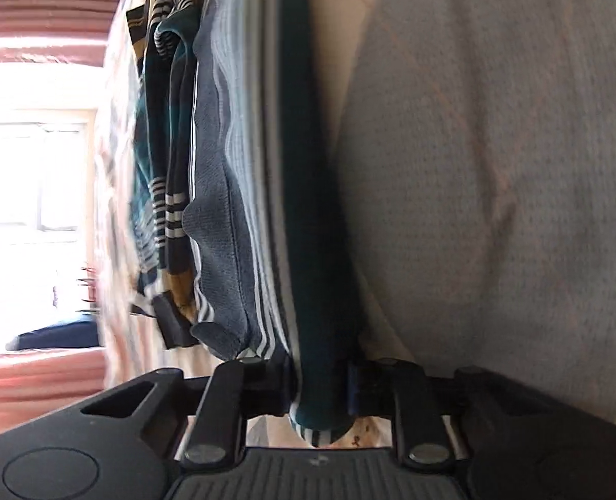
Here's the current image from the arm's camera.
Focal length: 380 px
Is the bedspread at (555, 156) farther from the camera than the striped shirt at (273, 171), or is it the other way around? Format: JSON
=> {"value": "striped shirt"}
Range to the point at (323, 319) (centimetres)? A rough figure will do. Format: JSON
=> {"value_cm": 12}
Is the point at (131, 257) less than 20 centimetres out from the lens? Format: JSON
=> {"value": false}
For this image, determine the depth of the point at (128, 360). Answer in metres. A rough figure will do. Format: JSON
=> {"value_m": 0.65}
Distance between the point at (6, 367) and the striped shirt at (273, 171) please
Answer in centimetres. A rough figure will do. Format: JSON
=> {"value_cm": 185}
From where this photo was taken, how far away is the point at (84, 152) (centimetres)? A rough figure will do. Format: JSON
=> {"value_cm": 215}
